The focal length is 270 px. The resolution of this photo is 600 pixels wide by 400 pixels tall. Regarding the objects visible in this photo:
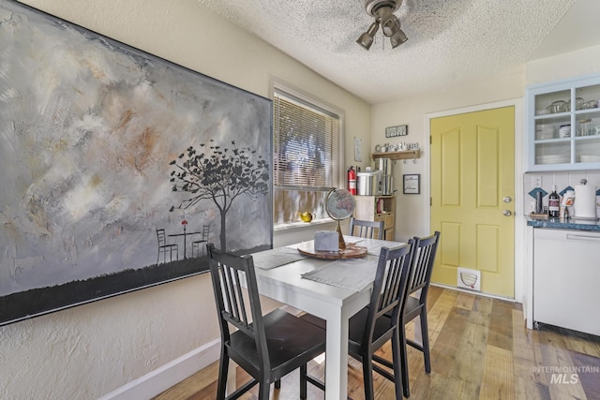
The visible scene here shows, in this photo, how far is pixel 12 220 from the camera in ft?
3.64

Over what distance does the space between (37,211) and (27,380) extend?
76cm

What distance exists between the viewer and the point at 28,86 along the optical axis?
3.74 ft

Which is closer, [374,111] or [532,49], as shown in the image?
[532,49]

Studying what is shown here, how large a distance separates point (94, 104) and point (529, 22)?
295cm

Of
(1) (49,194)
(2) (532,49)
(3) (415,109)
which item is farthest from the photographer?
(3) (415,109)

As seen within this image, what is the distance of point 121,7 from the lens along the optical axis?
146cm

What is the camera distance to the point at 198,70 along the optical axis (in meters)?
1.83

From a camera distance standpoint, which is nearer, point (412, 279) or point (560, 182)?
point (412, 279)

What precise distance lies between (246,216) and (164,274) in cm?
69

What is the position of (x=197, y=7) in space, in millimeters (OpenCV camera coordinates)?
(-696, -1310, 1816)

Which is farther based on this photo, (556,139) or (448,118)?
(448,118)

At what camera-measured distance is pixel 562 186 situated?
8.63ft

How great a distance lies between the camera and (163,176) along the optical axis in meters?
1.60

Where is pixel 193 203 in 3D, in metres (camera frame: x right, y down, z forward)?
(-0.70, 0.02, 1.75)

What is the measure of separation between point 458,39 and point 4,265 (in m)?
3.21

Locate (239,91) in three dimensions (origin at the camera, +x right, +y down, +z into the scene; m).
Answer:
(-0.46, -0.82, 2.03)

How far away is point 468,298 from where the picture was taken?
3.07 m

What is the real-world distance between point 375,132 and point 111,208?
11.3 ft

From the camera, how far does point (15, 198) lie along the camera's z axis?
3.67 feet

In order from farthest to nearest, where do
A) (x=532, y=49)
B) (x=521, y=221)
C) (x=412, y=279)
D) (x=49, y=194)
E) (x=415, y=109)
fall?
(x=415, y=109), (x=521, y=221), (x=532, y=49), (x=412, y=279), (x=49, y=194)

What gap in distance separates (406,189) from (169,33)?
3.16m

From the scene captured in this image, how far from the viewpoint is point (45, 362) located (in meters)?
1.24
